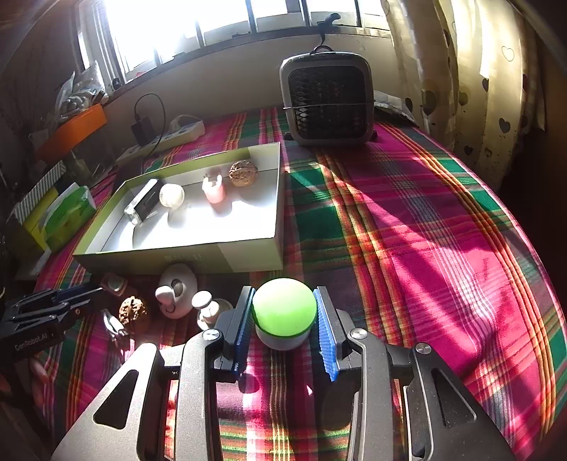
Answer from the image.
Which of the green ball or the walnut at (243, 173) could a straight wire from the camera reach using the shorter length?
The green ball

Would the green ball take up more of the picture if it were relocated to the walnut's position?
No

